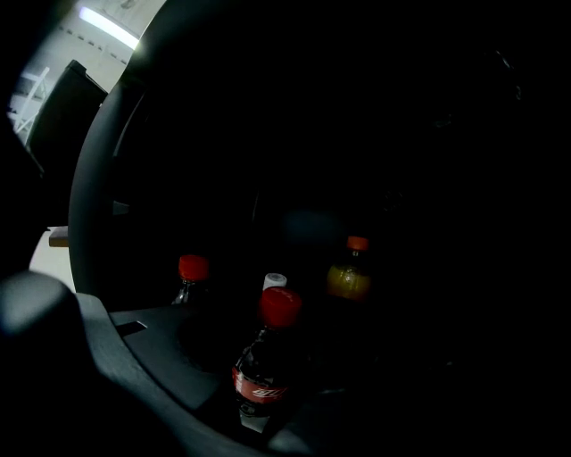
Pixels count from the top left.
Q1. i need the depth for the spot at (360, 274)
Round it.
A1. approximately 16 centimetres

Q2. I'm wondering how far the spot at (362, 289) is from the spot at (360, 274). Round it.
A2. approximately 2 centimetres

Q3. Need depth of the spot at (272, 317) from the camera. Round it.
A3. approximately 8 centimetres

